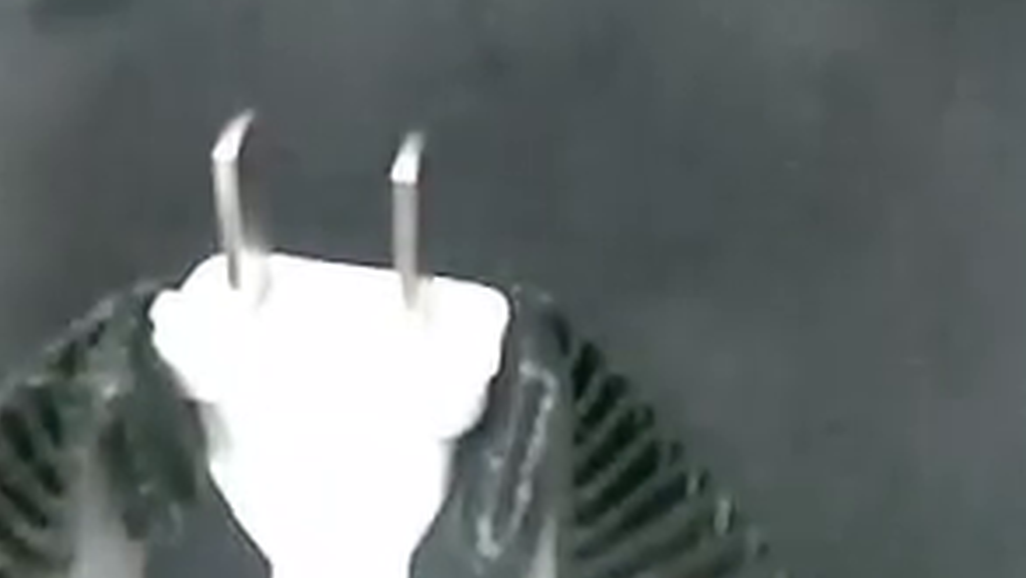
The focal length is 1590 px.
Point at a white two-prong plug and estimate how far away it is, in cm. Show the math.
Location: (337, 380)
Opposite edges: (170, 366), (451, 453)
Size in the image = √((451 − 170)² + (453 − 366)²) = 294 px
Actual size ≈ 2.2 cm
Depth = focal length × actual size ÷ size in the image = 1590 × 2.2 ÷ 294 = 11.9 cm
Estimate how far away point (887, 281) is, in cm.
23.6
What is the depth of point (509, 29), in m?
0.23
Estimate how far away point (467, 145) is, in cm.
24.0
